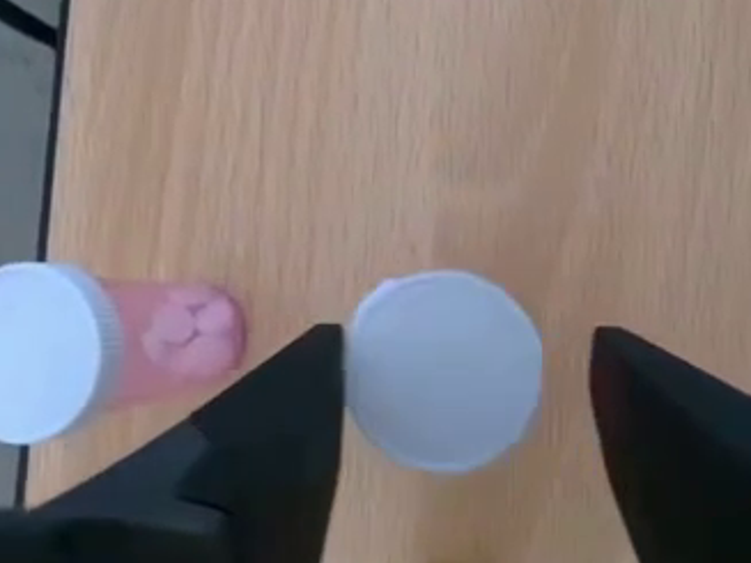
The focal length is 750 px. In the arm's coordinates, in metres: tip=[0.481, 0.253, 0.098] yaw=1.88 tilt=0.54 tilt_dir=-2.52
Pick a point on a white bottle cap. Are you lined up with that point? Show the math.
White bottle cap: at (444, 371)
Going straight down, the gripper lands at: (469, 369)
Gap right in the picture ≈ -0.002 m
Gap up in the picture ≈ 0.000 m
Picture right, in the arm's axes = (cos(yaw), sin(yaw)) = (cos(1.88), sin(1.88)) = (-0.304, 0.953)
Picture up, in the arm's axes = (-sin(yaw), cos(yaw)) = (-0.953, -0.304)
Move = gap right · picture right + gap up · picture up = -0.002 · (-0.304, 0.953) + 0.000 · (-0.953, -0.304) = (0.001, -0.002) m
New position = tip + move = (0.481, 0.253) + (0.001, -0.002) = (0.482, 0.251) m
Length of the move = √(0.001² + (-0.002)²) = 0.002 m
Lined up (within 0.02 m)? 0.002 < 0.02, so yes
